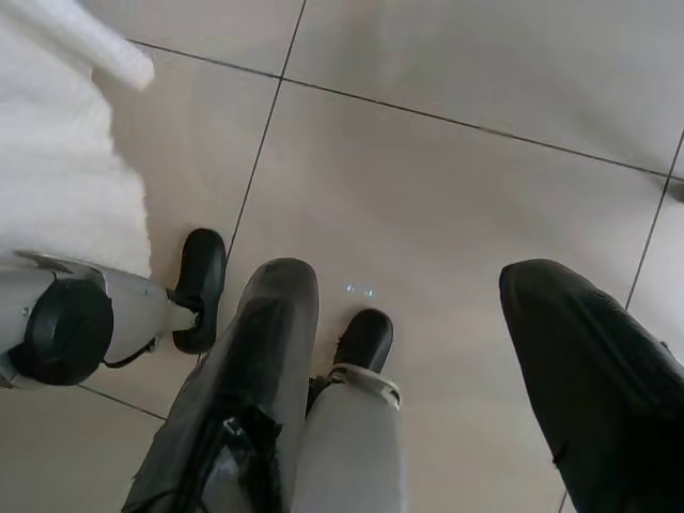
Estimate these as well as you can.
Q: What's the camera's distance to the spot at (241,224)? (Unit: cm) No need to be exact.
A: The spot at (241,224) is at a depth of 70 centimeters.
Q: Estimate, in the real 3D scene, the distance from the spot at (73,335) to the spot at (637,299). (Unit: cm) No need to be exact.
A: The direct distance between the spot at (73,335) and the spot at (637,299) works out to 71 centimeters.
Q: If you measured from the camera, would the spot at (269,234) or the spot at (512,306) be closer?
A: Checking the spot at (269,234) against the spot at (512,306), the one with less depth is the spot at (512,306).
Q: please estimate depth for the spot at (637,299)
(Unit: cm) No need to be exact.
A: Measured from the camera, the spot at (637,299) is 63 centimeters away.
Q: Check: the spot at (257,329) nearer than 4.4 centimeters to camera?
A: No.
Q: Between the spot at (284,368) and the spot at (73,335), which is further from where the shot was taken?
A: As for the spot at (73,335) and the spot at (284,368), the farther away is the spot at (73,335).
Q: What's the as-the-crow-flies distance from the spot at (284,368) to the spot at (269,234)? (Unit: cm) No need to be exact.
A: The straight-line distance between the spot at (284,368) and the spot at (269,234) is 64 centimeters.
